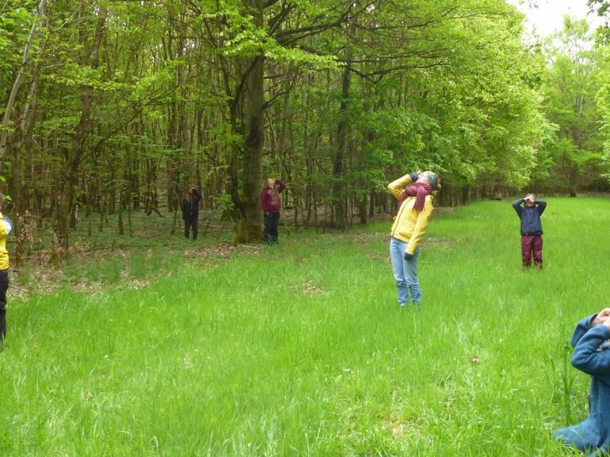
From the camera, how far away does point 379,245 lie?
16.3 meters

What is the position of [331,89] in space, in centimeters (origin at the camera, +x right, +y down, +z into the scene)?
(106, -541, 2092)

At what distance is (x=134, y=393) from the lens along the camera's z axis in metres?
4.88

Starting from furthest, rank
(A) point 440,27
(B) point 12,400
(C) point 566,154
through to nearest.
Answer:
(C) point 566,154 → (A) point 440,27 → (B) point 12,400

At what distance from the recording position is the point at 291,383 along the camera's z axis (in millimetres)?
4889

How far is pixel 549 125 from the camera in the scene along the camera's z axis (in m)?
40.3

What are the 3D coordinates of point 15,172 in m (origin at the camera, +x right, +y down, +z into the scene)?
(-5.94, -1.17, 11.70)

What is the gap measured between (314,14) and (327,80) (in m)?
8.26

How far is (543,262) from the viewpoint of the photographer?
11.2 metres

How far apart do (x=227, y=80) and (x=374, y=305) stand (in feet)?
34.7

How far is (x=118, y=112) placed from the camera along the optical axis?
15.6m

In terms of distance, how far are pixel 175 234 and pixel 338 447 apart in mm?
16541

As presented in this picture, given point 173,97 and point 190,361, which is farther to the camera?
point 173,97

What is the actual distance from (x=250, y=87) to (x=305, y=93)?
26.7 ft

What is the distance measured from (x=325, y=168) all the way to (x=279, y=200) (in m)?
5.46

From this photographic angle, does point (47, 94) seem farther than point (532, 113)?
No

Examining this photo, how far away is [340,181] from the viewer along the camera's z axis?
60.6 ft

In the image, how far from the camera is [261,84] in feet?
51.3

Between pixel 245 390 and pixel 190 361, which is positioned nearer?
pixel 245 390

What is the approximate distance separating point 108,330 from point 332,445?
13.8 feet

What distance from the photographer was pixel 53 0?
39.8ft

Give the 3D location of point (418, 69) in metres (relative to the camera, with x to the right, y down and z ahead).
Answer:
(3.56, -4.99, 16.58)

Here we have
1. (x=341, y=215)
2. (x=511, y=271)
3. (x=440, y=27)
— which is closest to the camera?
(x=511, y=271)
